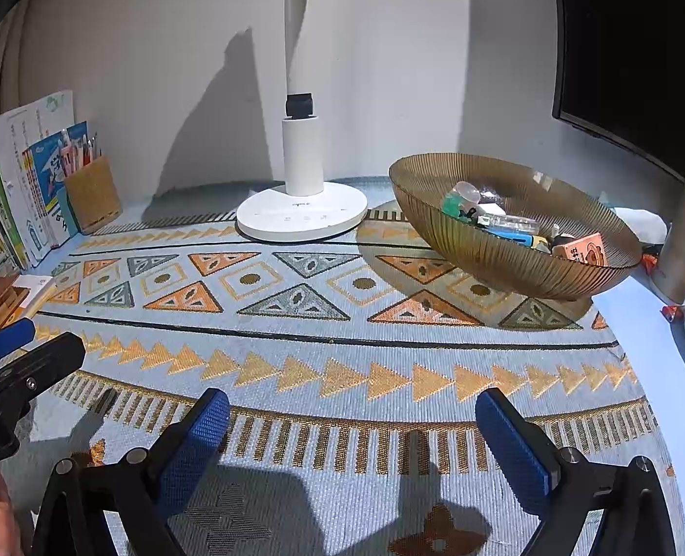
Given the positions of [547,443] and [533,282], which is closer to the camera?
[547,443]

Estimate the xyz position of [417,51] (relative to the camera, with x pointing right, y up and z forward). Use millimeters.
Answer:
(96, 305, 308)

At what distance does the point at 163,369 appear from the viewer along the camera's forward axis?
0.174m

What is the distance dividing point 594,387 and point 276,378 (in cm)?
22.1

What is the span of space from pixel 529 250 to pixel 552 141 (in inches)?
13.37

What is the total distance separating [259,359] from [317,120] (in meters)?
0.282

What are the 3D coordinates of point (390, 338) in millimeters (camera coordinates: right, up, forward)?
(32, -41, 197)

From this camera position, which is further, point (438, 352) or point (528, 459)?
point (438, 352)

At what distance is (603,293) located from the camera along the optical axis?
0.752 ft

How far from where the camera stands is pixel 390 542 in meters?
0.093

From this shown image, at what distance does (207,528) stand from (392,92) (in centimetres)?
46.8

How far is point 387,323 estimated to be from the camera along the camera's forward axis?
0.209 meters

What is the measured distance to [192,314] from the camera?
22.0 cm

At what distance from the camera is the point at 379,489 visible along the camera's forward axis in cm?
11.5

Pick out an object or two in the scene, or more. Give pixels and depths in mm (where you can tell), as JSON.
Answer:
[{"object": "green-capped bottle", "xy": [460, 199], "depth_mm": 279}, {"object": "orange box", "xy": [584, 250], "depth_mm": 205}, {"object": "amber ribbed glass bowl", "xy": [508, 257]}, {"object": "white lamp", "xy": [301, 208], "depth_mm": 336}, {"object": "patterned mat", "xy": [328, 350], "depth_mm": 189}]

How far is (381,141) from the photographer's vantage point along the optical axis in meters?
0.393

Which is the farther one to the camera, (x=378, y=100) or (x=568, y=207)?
(x=378, y=100)

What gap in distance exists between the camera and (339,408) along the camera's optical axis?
0.506 ft
